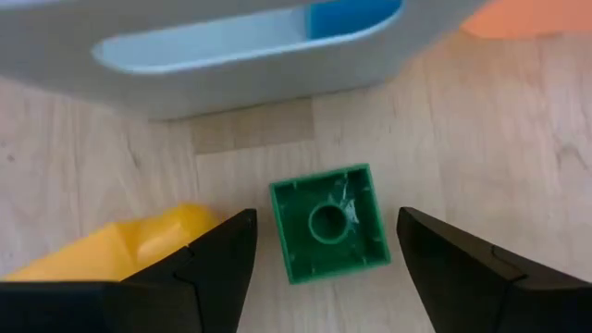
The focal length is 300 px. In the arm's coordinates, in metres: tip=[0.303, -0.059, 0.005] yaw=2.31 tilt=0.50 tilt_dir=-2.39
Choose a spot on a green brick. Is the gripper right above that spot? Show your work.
Green brick: pixel (328, 222)
Spot straight below the gripper: (326, 220)
Offset right in the picture ≈ -0.001 m
Offset up in the picture ≈ -0.001 m
Picture right, in the arm's axes = (cos(yaw), sin(yaw)) = (cos(2.31), sin(2.31)) = (-0.674, 0.739)
Picture up, in the arm's axes = (-sin(yaw), cos(yaw)) = (-0.739, -0.674)
Move = offset right × picture right + offset up × picture up = -0.001 × (-0.674, 0.739) + (-0.001) × (-0.739, -0.674) = (0.001, 0.000) m
New position = tip + move = (0.303, -0.059) + (0.001, 0.000) = (0.304, -0.059) m
Distance to move = √(0.001² + 0.000²) = 0.001 m
Lined up (within 0.02 m)? 0.001 < 0.02, so yes
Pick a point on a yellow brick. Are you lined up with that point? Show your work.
Yellow brick: pixel (120, 245)
Spot straight below the gripper: (326, 220)
Offset right in the picture ≈ -0.058 m
Offset up in the picture ≈ -0.007 m
Picture right, in the arm's axes = (cos(yaw), sin(yaw)) = (cos(2.31), sin(2.31)) = (-0.674, 0.739)
Picture up, in the arm's axes = (-sin(yaw), cos(yaw)) = (-0.739, -0.674)
Move = offset right × picture right + offset up × picture up = -0.058 × (-0.674, 0.739) + (-0.007) × (-0.739, -0.674) = (0.044, -0.038) m
New position = tip + move = (0.303, -0.059) + (0.044, -0.038) = (0.347, -0.097) m
Distance to move = √(0.044² + (-0.038)²) = 0.058 m
Lined up (within 0.02 m)? 0.058 ≥ 0.02, so no
